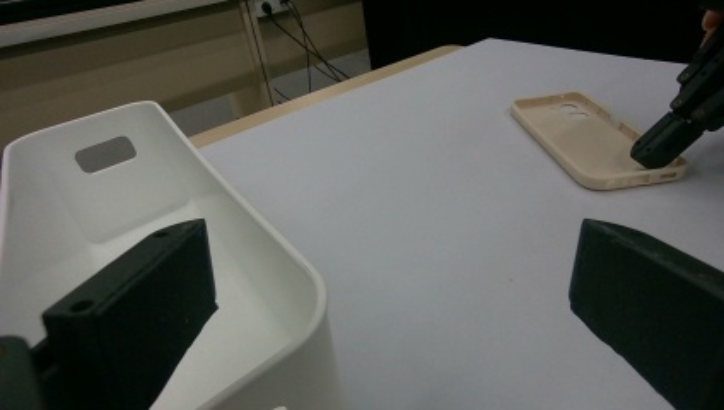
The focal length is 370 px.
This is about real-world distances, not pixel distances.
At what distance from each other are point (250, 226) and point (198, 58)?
1589mm

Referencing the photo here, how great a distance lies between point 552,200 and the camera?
297 millimetres

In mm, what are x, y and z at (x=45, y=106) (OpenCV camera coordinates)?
(-1081, -339, 1258)

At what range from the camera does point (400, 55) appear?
1.509m

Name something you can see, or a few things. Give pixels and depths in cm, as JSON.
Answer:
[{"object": "case", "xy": [581, 135], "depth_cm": 37.0}, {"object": "long white bin", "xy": [144, 183], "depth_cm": 31.1}]

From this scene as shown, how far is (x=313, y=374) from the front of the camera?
11.1 cm

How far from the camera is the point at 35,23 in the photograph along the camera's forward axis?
116.6cm

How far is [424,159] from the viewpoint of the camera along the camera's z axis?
0.370m

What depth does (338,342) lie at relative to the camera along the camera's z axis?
211 millimetres

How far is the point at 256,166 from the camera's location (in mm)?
391

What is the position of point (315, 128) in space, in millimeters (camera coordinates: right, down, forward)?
(-56, -94, 455)

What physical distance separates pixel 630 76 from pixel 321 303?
0.547 m

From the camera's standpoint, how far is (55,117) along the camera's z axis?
1288 millimetres

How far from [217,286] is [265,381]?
0.573 ft

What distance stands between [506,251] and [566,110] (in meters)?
0.252

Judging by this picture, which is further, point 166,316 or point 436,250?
point 436,250

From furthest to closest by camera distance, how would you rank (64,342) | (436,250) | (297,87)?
1. (297,87)
2. (436,250)
3. (64,342)

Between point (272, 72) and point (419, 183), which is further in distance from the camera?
point (272, 72)
